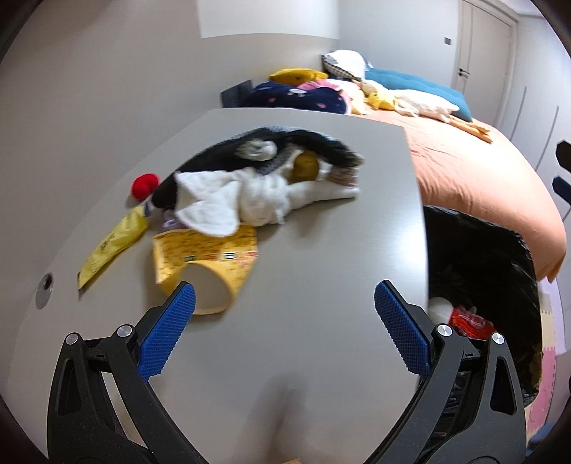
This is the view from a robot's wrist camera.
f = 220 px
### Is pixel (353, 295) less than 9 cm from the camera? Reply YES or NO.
NO

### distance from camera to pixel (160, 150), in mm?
391 mm

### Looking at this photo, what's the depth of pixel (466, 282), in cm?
40.6 cm

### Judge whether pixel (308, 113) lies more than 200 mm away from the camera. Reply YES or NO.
YES

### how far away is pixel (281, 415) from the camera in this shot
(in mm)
113 mm

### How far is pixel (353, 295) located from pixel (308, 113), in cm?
41.3 cm

